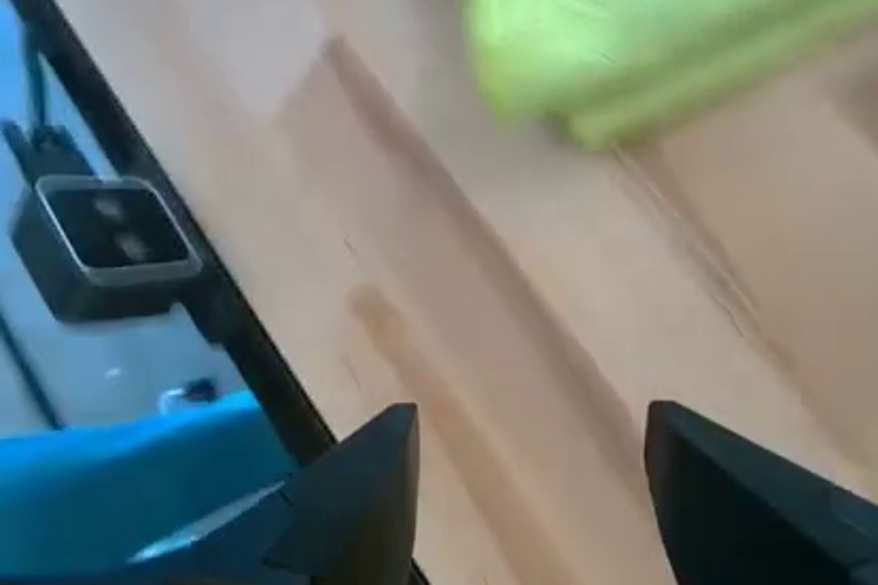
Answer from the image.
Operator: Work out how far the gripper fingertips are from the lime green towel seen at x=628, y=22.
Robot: approx. 11.8 centimeters
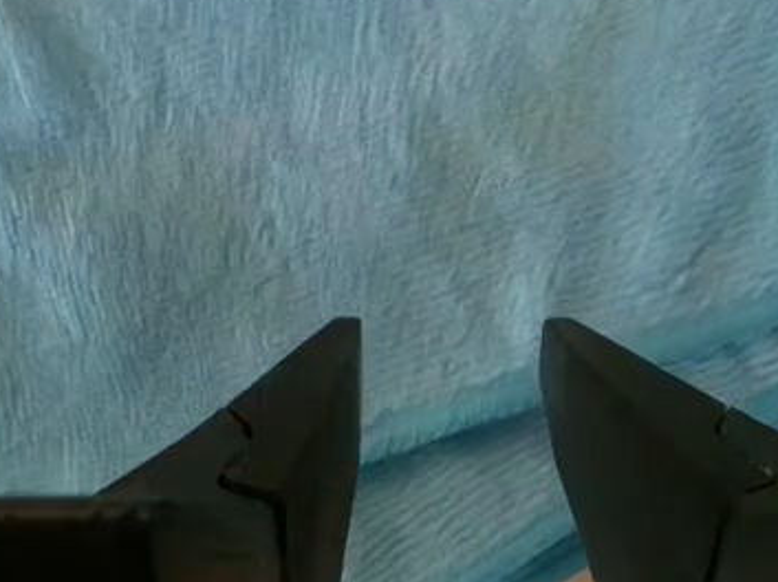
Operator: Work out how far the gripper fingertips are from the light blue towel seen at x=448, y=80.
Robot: approx. 6.1 centimeters
